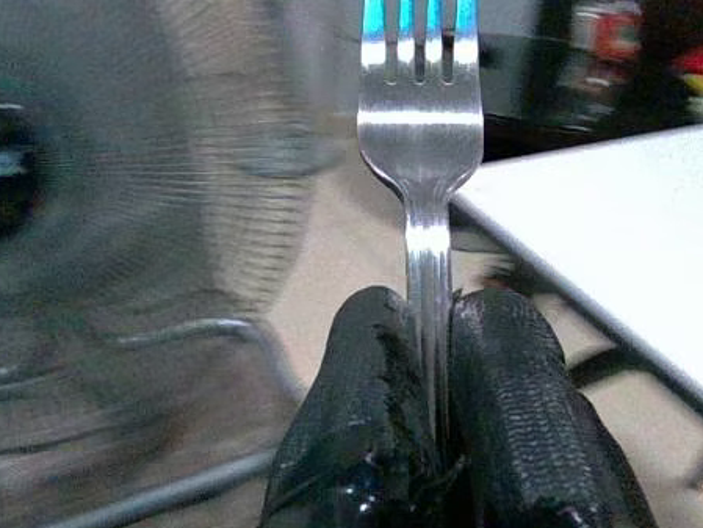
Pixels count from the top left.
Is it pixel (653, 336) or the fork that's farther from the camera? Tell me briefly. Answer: Between pixel (653, 336) and the fork, the greater distance from the camera belongs to pixel (653, 336).
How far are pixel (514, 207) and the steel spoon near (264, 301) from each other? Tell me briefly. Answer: I don't see a steel spoon.
